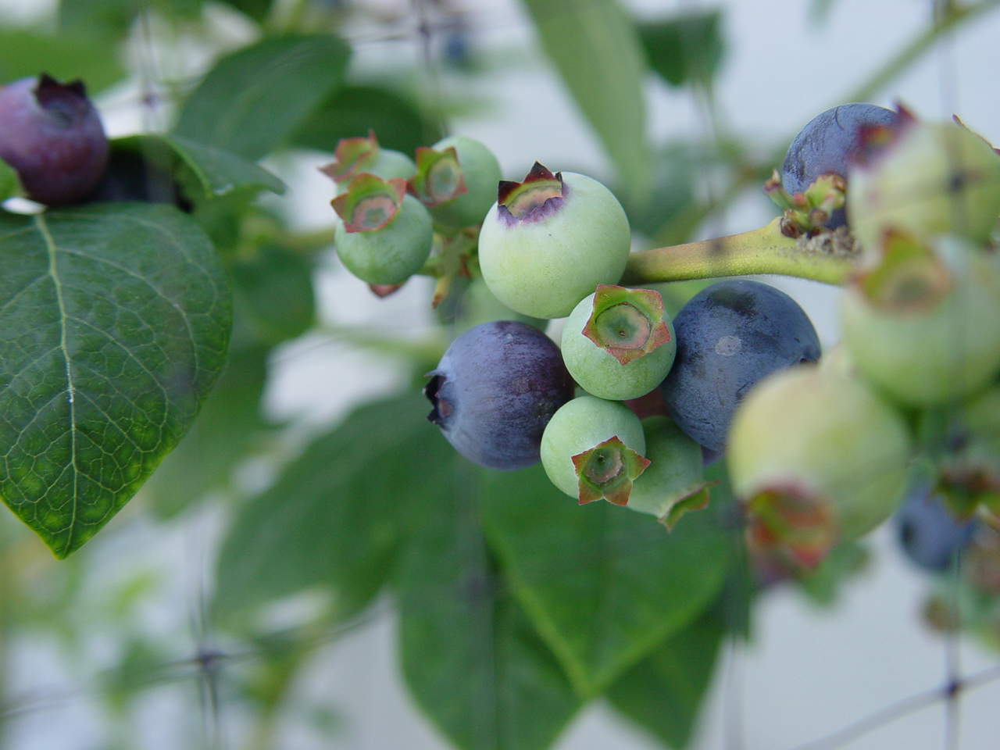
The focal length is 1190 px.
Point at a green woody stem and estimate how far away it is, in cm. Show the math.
Position in the image: (745, 257)
Opposite edges: (625, 267), (853, 251)
Size in the image = √((853 − 625)² + (267 − 251)²) = 229 px
True size ≈ 1.9 cm
Distance from the camera = focal length × true size / size in the image = 1190 × 1.9 / 229 = 9.9 cm
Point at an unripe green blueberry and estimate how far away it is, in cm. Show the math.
Position in the image: (815, 462)
Opposite edges: (797, 564), (831, 370)
Size in the image = √((831 − 797)² + (564 − 370)²) = 197 px
True size ≈ 1.3 cm
Distance from the camera = focal length × true size / size in the image = 1190 × 1.3 / 197 = 7.9 cm
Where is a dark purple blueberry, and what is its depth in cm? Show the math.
Position in the image: (732, 353)
Opposite edges: (676, 421), (780, 291)
Size in the image = √((780 − 676)² + (421 − 291)²) = 166 px
True size ≈ 1.5 cm
Distance from the camera = focal length × true size / size in the image = 1190 × 1.5 / 166 = 10.8 cm
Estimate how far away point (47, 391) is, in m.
0.117
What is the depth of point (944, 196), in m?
0.083
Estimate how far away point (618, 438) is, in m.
0.100
